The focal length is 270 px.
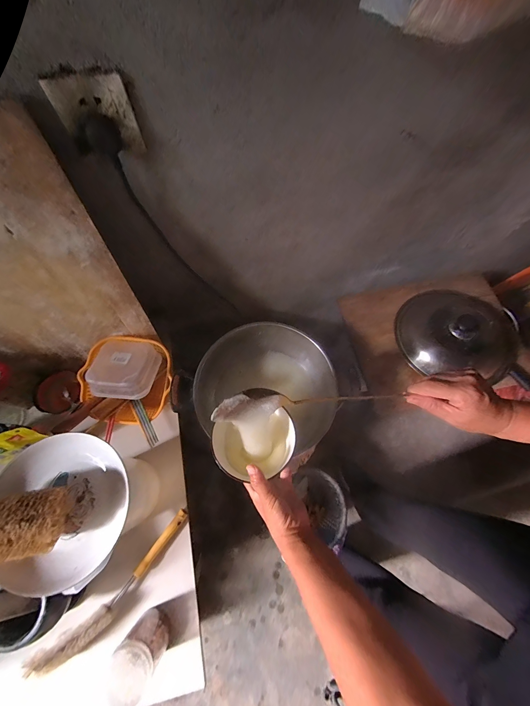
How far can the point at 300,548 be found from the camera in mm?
375

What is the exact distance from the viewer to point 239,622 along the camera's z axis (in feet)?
3.095

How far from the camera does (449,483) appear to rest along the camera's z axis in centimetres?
122.3

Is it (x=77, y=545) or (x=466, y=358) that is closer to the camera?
(x=77, y=545)

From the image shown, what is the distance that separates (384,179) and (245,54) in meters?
0.341

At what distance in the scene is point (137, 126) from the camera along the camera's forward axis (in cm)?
35.6

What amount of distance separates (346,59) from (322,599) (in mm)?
676

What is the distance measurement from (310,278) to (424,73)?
1.622ft

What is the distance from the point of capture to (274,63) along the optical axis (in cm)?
34.4

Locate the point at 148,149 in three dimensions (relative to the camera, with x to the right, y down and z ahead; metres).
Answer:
(-0.163, -0.285, 0.383)

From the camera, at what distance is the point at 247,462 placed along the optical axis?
1.577 ft

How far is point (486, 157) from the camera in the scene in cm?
56.1

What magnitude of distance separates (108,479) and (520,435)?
586mm

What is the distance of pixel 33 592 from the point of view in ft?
1.169

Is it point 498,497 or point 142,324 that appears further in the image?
point 498,497

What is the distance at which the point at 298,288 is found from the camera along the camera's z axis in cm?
84.9

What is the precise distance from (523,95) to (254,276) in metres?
0.566

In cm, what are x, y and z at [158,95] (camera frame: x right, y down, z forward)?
(-13.1, -31.6, 33.5)

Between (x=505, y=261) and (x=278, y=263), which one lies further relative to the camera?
(x=505, y=261)

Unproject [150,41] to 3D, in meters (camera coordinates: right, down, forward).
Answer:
(-0.124, -0.337, 0.296)

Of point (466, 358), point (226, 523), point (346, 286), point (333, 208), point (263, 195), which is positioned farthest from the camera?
point (226, 523)

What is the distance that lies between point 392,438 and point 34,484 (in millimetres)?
1188

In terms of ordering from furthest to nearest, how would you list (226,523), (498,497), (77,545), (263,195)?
(498,497), (226,523), (263,195), (77,545)
